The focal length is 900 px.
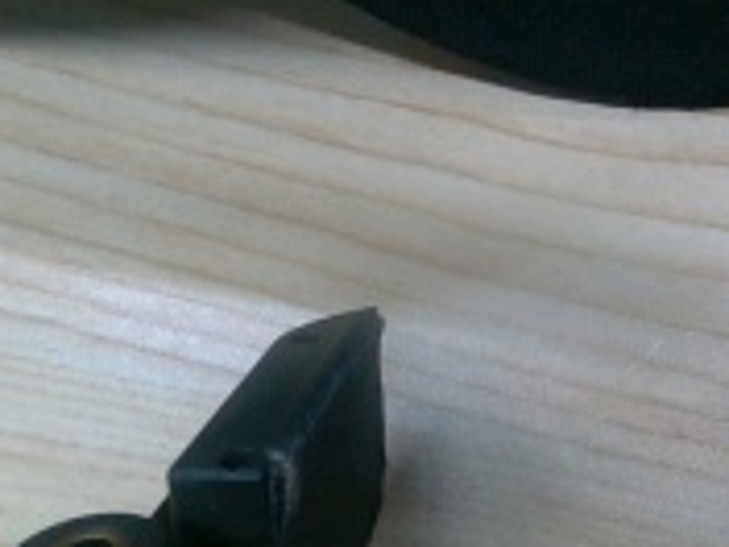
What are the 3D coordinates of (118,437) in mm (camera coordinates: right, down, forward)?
(-32, 22, 127)

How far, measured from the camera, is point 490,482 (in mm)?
113

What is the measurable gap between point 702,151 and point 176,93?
3.21 inches

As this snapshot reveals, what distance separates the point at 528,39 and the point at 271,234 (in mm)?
48

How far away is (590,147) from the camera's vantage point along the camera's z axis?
13.1cm

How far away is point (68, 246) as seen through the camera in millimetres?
142

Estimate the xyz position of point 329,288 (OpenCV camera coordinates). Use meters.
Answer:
(-0.004, 0.002, 0.130)

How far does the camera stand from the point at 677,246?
0.121 metres

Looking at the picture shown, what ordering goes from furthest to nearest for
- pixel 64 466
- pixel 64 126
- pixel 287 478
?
pixel 64 126
pixel 64 466
pixel 287 478

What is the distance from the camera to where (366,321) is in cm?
9.4

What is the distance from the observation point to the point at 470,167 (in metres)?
0.134

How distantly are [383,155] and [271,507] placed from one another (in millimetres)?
79

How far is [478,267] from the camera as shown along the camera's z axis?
0.126m

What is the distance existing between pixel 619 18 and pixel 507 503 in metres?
0.074

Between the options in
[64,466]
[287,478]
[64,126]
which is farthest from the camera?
[64,126]

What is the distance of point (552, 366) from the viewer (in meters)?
0.117

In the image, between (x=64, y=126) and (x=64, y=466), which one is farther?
(x=64, y=126)

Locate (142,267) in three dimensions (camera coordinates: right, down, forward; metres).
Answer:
(-0.031, -0.001, 0.138)

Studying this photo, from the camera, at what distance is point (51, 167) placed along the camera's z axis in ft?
0.487

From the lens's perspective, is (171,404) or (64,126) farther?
(64,126)

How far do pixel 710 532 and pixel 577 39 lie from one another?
0.245 feet

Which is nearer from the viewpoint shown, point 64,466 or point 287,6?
point 64,466
